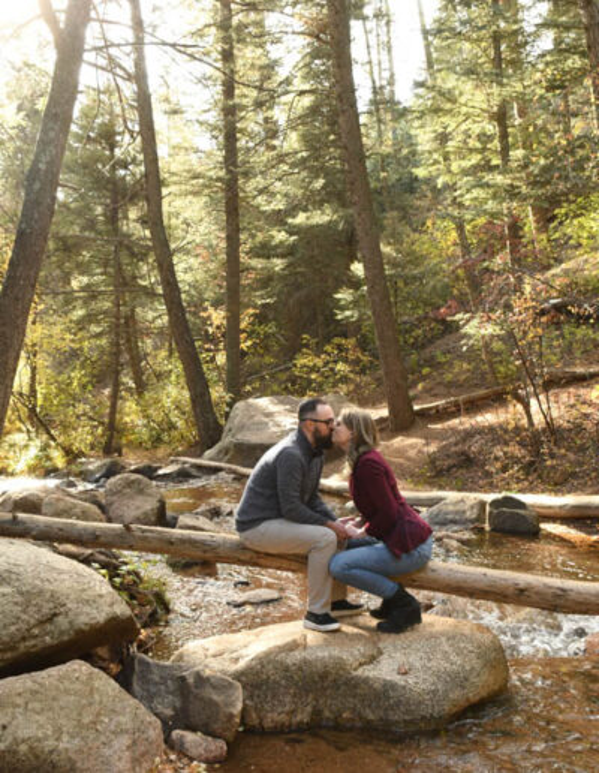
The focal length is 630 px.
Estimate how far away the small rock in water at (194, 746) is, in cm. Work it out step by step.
Endpoints: (168, 737), (226, 756)
Actual size ≈ 36.4 cm
Apparent size = √((226 − 168)² + (756 − 737)²) = 61 px
Depth = focal length × actual size ÷ apparent size = 630 × 36.4 ÷ 61 = 375.9 cm
